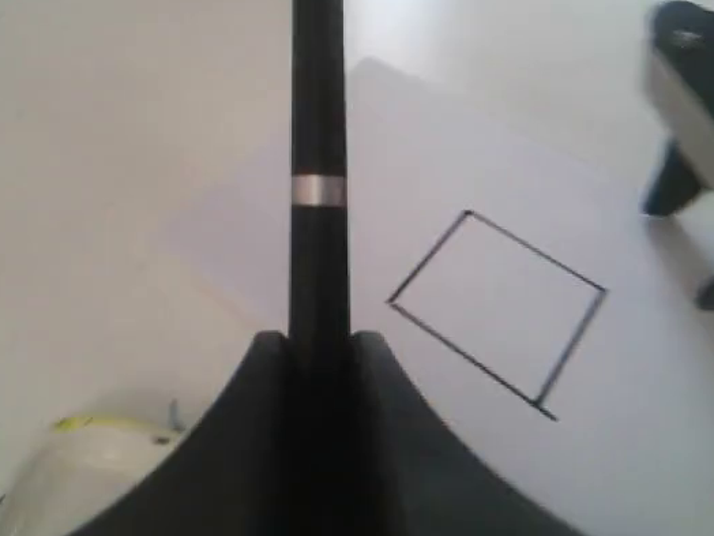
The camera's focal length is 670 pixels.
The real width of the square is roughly 8.4 cm.
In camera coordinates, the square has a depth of 34.3 cm.
